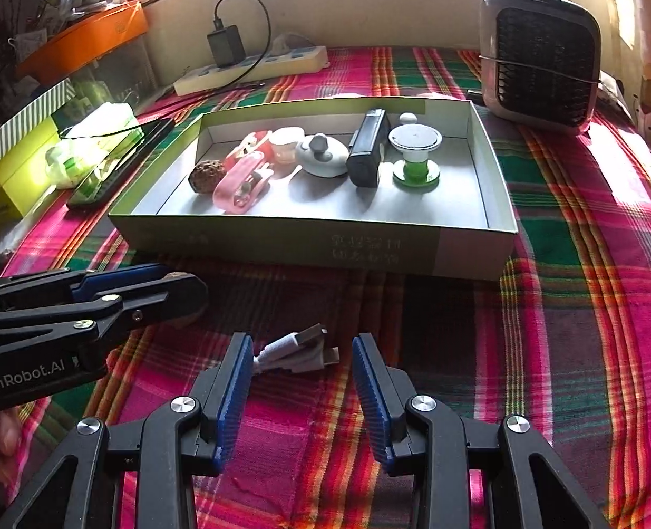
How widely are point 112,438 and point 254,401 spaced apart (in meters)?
0.077

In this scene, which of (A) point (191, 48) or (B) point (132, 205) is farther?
(A) point (191, 48)

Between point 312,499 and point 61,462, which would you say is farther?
point 312,499

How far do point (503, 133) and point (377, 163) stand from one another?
0.145 m

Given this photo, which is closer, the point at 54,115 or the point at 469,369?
the point at 469,369

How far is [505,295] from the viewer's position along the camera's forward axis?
14.8 cm

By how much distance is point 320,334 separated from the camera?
13.4 cm

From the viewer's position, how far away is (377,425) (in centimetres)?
8.0

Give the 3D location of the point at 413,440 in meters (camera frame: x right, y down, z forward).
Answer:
(0.023, 0.044, 0.071)

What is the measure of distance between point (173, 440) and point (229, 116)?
0.909 feet

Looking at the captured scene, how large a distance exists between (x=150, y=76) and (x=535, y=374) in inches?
29.29

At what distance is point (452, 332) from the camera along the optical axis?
14.2 centimetres

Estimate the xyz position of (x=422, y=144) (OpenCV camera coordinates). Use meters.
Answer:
(0.060, -0.072, 0.183)

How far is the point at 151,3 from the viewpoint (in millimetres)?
422

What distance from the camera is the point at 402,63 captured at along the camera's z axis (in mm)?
397

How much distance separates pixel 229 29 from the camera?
0.393m

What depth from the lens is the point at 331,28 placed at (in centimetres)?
45.8
